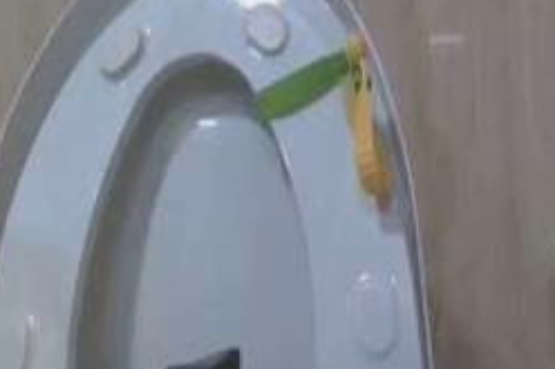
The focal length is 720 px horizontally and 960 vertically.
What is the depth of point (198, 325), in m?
0.629
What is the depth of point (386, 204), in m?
0.560
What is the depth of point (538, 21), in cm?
89.3
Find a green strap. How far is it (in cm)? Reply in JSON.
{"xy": [305, 86], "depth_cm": 60.3}
